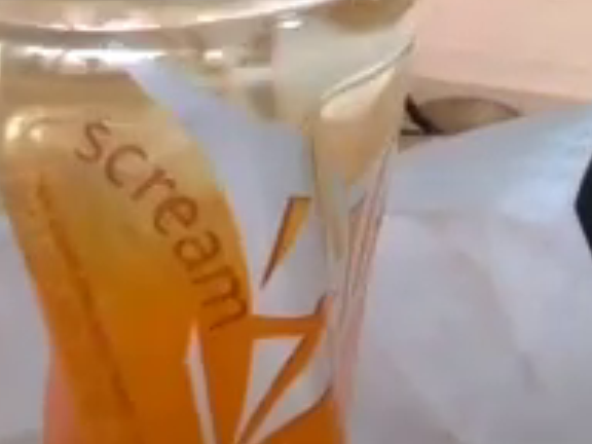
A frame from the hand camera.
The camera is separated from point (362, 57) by 10.7 centimetres.
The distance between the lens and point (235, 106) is 10.3 centimetres.
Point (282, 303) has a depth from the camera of 11.6 centimetres.
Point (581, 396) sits 24.2 centimetres from the camera.
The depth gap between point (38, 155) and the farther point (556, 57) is 37.4 centimetres.
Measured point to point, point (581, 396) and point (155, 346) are 15.1 centimetres apart.
